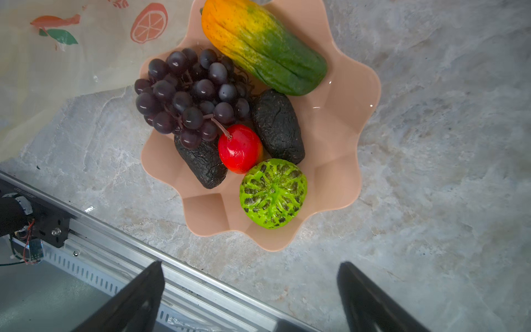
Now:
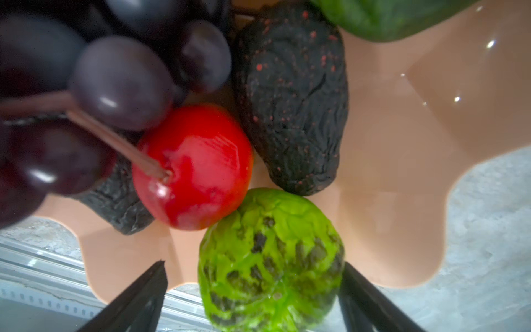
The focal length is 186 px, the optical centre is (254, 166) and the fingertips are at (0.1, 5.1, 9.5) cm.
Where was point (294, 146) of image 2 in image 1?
[275, 135]
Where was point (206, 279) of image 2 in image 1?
[242, 185]
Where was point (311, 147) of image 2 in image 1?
[283, 134]
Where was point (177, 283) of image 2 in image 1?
[225, 225]
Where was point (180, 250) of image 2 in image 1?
[227, 208]
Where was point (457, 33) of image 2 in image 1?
[332, 88]
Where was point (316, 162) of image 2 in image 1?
[287, 142]
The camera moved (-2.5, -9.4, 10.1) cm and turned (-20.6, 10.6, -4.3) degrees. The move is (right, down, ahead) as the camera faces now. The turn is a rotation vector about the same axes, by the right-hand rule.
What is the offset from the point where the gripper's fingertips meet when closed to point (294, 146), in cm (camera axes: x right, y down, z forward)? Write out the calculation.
In image 1: (275, 135)
Lens distortion: small
With the camera's turn undone = (275, 135) rotated by (20.6, -10.6, 4.3) degrees = (246, 59)
Disparity in y = 59 - 146 = -87 px
Pixels from centre = 59 - 166 = -107 px
Depth = (focal length * move down - pixels from centre * move ahead) / disparity = (186 * (-9.4) - (-107) * 10.1) / (-87) = (-1748.4 - (-1080.7)) / (-87) = -667.7 / (-87) = 7.7 cm
Right of the camera = (x - centre x) * depth / focal length = (294 - 254) * 7.7 / 186 = 1.7 cm
Down from the camera = (y - centre y) * depth / focal length = (146 - 166) * 7.7 / 186 = -0.8 cm
Offset = (right, down, depth) - fingertips = (1.7, -0.8, 7.7) - (0.1, 5.1, 9.5) = (1.6, -5.9, -1.8) cm
Between the fingers? no
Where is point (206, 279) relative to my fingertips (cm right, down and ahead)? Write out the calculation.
In image 1: (242, 185)
Lens distortion: small
With the camera's turn undone = (242, 185) rotated by (20.6, -10.6, 4.3) degrees = (206, 114)
Disparity in y = 114 - 279 = -165 px
Pixels from centre = 114 - 166 = -52 px
Depth = (focal length * move down - pixels from centre * move ahead) / disparity = (186 * (-9.4) - (-52) * 10.1) / (-165) = (-1748.4 - (-525.2)) / (-165) = -1223.2 / (-165) = 7.4 cm
Right of the camera ≈ -1.9 cm
Down from the camera ≈ 4.2 cm
Offset = (right, down, depth) - fingertips = (-1.9, 4.2, 7.4) - (0.1, 5.1, 9.5) = (-2.0, -0.9, -2.1) cm
Between the fingers? maybe
